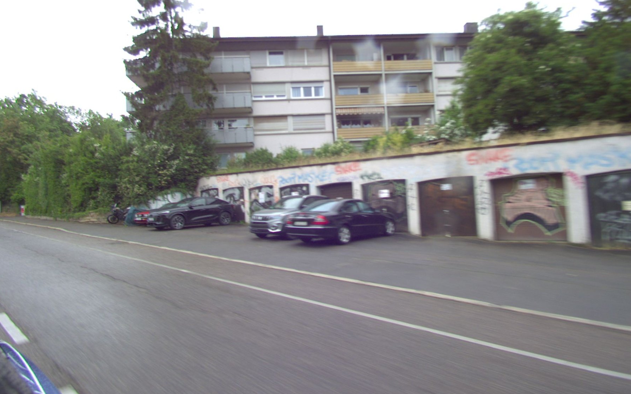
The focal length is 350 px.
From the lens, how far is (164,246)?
1258 centimetres

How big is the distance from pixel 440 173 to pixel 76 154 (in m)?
23.6

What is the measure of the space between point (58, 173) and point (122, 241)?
1646cm

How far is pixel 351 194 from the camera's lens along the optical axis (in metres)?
16.1

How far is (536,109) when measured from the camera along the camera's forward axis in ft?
50.0

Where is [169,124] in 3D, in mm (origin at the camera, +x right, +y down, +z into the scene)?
(-9720, -4718, 23176)

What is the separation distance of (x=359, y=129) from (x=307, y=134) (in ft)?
17.0

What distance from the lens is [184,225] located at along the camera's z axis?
1762 centimetres

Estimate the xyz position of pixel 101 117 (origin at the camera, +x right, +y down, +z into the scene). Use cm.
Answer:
(-3081, -1109, 4990)

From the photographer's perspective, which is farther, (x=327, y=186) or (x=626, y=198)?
(x=327, y=186)

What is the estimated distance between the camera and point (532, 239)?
1155 cm

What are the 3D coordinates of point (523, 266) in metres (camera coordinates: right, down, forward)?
(4.58, 1.49, 7.85)

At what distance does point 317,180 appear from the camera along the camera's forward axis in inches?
665

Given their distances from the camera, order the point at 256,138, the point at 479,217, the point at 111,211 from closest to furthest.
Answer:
1. the point at 479,217
2. the point at 111,211
3. the point at 256,138

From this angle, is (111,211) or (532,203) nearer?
(532,203)

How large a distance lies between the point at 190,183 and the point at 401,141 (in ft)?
45.4

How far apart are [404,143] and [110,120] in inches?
2182

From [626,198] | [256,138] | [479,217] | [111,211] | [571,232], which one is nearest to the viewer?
[626,198]

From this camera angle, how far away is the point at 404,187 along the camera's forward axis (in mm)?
14078

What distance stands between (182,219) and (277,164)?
9.15 metres

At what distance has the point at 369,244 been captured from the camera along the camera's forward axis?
11.9 m

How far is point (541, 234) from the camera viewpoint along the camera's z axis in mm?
11384

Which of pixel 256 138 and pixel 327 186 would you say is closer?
pixel 327 186
